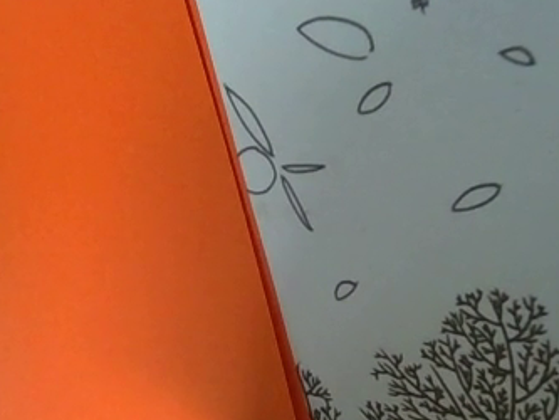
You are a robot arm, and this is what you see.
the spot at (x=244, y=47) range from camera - 8cm
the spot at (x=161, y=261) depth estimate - 10cm
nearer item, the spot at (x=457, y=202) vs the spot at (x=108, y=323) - The spot at (x=457, y=202)
